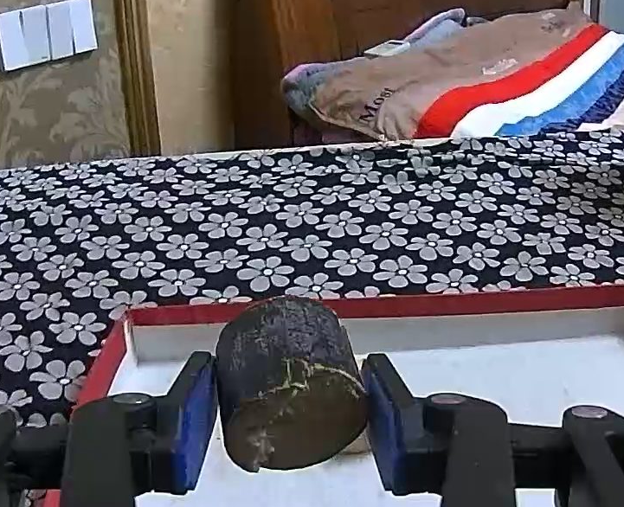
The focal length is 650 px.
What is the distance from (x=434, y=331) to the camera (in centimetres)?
36.3

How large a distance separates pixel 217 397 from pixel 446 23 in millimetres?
1622

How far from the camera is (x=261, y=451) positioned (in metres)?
0.134

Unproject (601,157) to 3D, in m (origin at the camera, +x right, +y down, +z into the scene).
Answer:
(0.315, -0.101, 0.651)

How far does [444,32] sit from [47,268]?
1347 mm

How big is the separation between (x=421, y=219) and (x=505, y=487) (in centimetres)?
45.8

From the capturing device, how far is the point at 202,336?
1.158 ft

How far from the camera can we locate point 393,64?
126.3 cm

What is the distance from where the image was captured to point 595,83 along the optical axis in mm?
1548

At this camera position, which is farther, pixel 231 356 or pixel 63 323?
pixel 63 323

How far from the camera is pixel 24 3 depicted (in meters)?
0.882

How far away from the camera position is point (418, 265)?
18.25 inches

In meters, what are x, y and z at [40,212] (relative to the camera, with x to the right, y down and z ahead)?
(-0.241, -0.034, 0.539)

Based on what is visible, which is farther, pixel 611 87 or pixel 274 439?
pixel 611 87

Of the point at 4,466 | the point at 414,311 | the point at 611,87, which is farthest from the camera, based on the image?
the point at 611,87

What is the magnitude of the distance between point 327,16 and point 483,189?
0.874 metres

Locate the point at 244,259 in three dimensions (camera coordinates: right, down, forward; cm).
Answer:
(-4.9, 0.5, 47.0)

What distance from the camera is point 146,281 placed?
449 mm

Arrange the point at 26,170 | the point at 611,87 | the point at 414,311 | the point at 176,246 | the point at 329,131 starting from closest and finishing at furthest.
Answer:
the point at 414,311 < the point at 176,246 < the point at 26,170 < the point at 329,131 < the point at 611,87

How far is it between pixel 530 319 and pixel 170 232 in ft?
0.949

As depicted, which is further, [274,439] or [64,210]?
[64,210]

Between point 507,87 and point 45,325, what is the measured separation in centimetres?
113.0

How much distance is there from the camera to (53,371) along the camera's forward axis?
1.167ft
